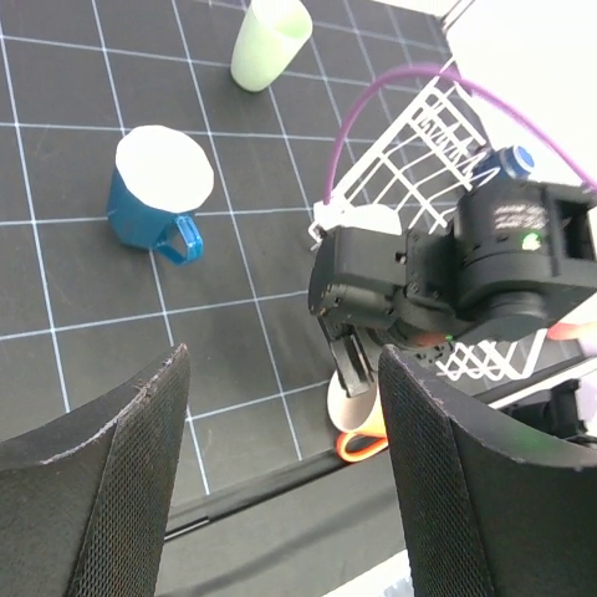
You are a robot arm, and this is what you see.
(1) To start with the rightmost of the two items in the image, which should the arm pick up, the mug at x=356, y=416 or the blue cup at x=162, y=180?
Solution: The mug
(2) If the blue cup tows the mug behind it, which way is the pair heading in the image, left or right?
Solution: Left
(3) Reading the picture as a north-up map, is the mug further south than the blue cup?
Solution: Yes
